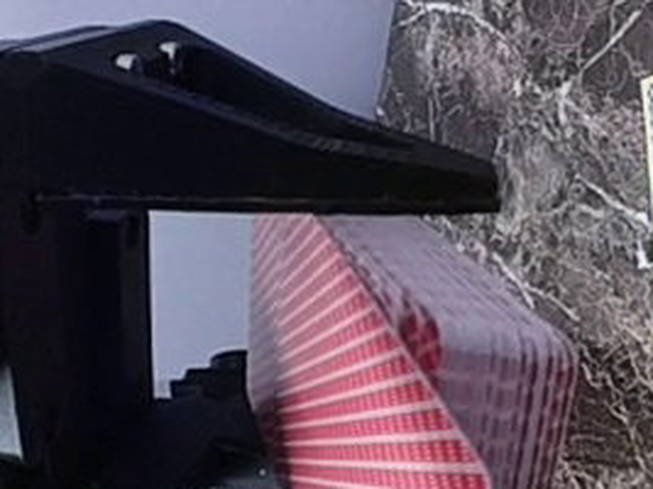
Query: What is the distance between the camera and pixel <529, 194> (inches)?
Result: ~15.1 inches
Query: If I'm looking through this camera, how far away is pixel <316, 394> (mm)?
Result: ~134 millimeters
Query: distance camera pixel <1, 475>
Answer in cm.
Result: ~14.5 centimeters
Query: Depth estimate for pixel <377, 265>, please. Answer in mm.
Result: ~109 millimeters
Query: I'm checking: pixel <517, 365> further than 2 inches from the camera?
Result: yes
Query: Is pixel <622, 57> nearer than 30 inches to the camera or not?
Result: yes
